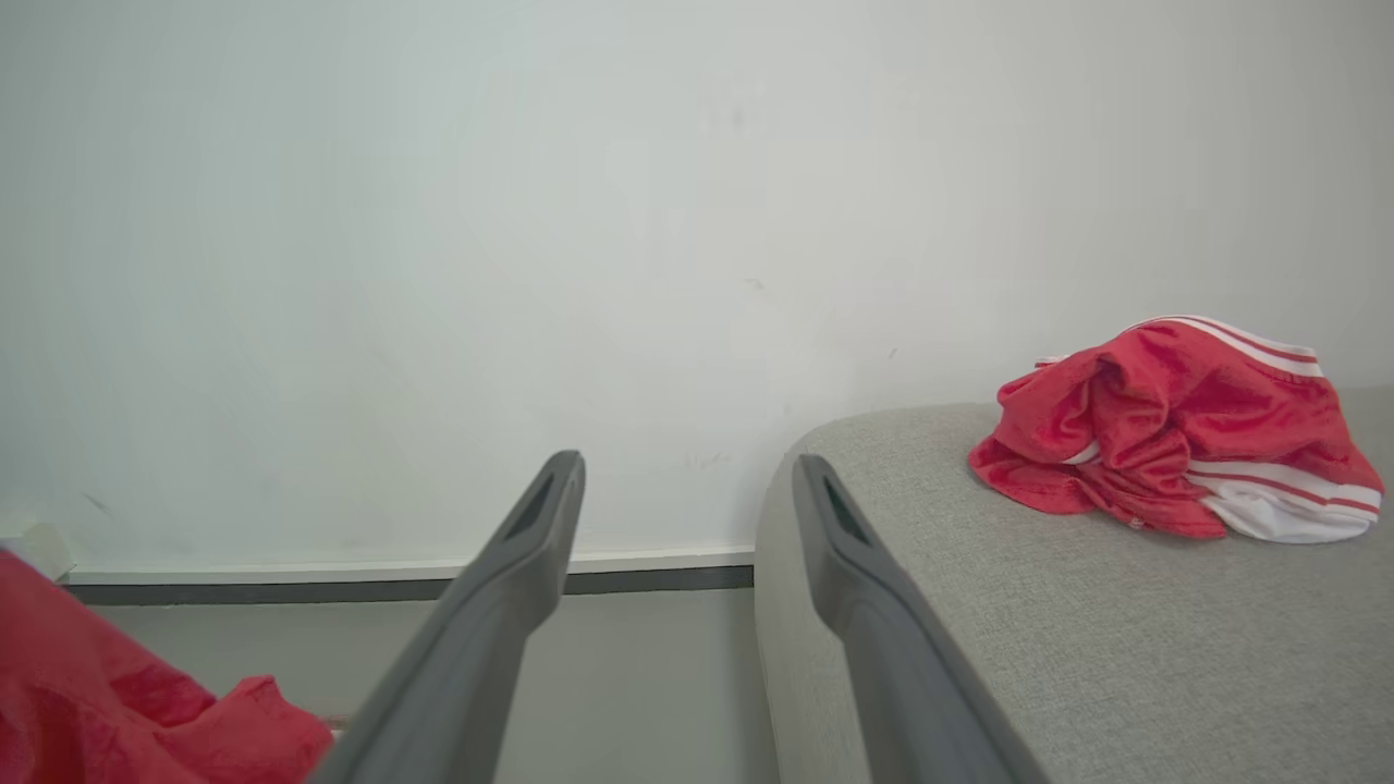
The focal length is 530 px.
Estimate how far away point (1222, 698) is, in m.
0.21
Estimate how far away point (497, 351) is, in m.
0.61
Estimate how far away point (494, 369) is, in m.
0.62
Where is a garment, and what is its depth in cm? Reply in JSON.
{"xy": [1173, 428], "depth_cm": 28.5}
